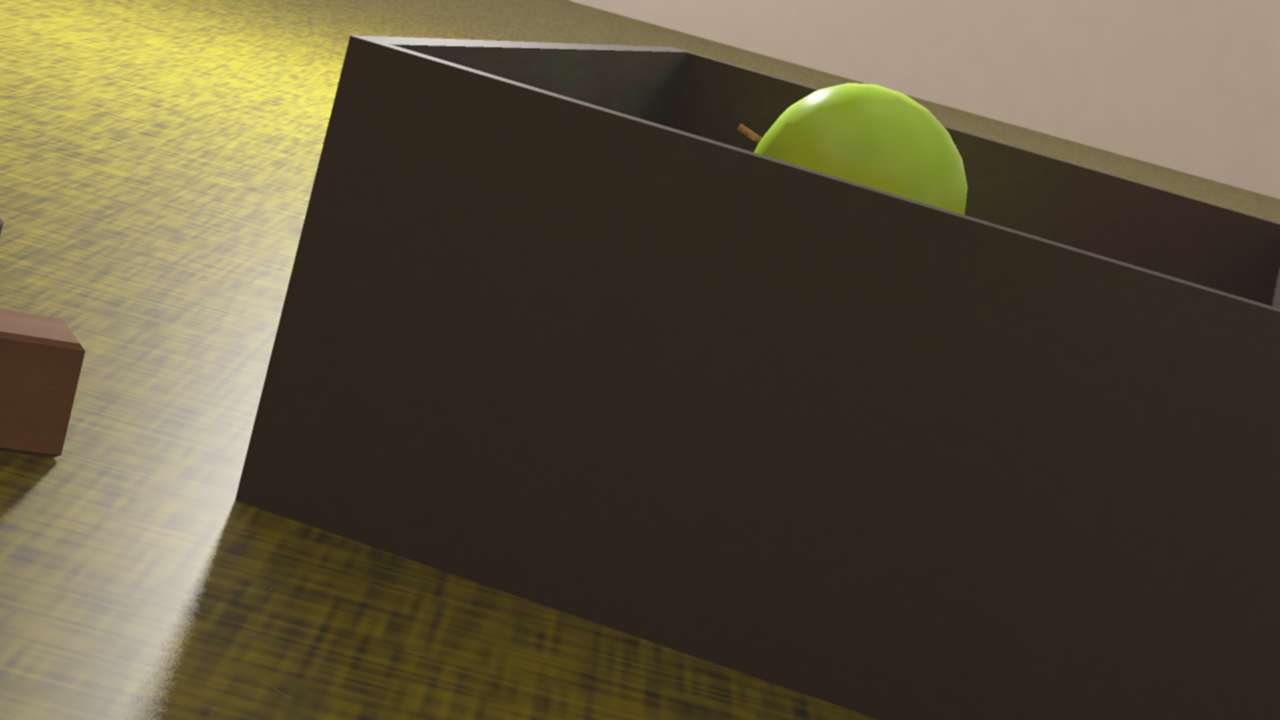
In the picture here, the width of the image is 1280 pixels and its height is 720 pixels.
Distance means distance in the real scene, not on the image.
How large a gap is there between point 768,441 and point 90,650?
0.169 meters

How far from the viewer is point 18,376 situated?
538 millimetres

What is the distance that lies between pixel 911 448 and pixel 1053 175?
37.6cm

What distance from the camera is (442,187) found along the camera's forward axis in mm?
534

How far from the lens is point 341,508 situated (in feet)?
1.805

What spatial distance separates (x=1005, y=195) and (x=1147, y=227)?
0.056m

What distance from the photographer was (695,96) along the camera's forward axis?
89.4 cm

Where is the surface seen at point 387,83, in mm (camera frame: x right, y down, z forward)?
(-61, -67, 533)

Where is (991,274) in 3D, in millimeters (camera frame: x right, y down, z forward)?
(81, -20, 507)

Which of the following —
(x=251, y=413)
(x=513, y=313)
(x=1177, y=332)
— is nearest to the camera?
(x=1177, y=332)

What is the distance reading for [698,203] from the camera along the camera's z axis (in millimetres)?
520

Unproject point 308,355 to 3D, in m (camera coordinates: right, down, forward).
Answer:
(-0.082, -0.001, 0.547)

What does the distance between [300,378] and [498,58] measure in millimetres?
133

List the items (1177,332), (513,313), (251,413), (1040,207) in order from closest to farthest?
(1177,332)
(513,313)
(251,413)
(1040,207)

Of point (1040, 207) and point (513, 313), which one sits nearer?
point (513, 313)

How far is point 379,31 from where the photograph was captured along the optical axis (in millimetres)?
2118

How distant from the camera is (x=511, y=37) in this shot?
2.556 m

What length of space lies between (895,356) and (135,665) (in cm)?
18.8

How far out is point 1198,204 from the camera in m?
0.856

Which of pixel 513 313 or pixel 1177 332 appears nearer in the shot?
pixel 1177 332

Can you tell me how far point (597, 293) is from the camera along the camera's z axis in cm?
52.8
